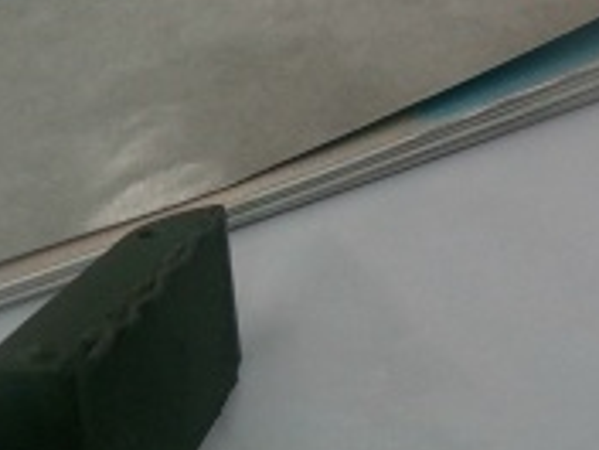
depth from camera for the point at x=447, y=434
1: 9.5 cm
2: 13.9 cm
1
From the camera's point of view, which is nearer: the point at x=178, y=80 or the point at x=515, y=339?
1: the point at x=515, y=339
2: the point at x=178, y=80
1
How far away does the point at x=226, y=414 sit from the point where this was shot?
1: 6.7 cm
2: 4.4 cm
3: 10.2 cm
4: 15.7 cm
3
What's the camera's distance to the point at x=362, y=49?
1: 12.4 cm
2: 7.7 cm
1
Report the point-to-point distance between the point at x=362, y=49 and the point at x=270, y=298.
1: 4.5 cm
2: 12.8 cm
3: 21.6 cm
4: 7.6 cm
1
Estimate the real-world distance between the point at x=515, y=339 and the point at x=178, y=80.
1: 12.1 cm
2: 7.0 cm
2
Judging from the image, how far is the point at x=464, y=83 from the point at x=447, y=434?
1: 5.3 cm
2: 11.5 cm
1
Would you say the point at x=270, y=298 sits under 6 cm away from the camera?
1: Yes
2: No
2
